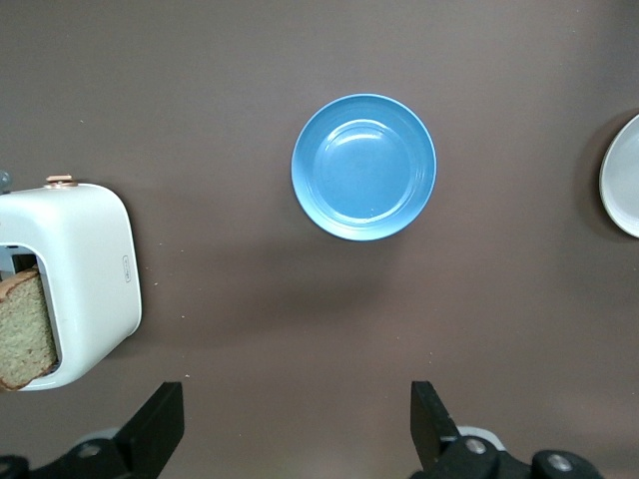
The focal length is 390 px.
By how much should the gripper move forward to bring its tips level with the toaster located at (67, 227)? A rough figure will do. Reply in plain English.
Measured along the approach axis, the fingertips are short of the toaster by 261 mm.
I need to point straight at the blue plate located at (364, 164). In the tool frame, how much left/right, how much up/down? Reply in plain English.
Aligning the claw with the blue plate located at (364, 164) in the end effector's frame takes 69 mm to the right and 140 mm up.
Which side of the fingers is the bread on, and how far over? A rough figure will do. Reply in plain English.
To line the gripper up with the bread, it needs to move 299 mm to the left.
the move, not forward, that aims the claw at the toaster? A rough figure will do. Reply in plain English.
For a straight-on approach to the toaster, shift the end effector 269 mm to the left and 58 mm up.
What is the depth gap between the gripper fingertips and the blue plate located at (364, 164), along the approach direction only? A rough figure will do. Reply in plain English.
Along the tool axis, the blue plate sits beyond the tool tip by 393 mm.
